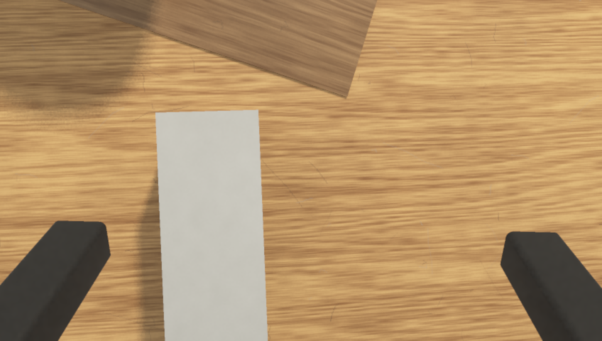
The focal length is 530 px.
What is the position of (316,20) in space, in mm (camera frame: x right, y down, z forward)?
(7, -68, 239)

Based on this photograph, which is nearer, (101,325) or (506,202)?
(101,325)

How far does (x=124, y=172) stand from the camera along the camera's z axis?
231 mm

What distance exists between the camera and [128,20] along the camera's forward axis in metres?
0.230

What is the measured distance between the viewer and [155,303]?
0.761ft

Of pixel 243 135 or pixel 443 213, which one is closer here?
pixel 243 135

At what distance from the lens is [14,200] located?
22.5 cm

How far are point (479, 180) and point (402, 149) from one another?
0.131 feet

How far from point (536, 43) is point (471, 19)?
34mm

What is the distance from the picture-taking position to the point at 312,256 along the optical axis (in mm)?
240

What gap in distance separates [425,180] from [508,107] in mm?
53

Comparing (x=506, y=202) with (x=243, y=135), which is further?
(x=506, y=202)

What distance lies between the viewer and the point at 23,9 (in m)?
0.226

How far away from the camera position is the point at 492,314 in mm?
250

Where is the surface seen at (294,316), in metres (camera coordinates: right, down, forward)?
(-0.003, 0.066, 0.239)

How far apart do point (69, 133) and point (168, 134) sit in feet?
0.222

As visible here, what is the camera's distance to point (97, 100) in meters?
0.229
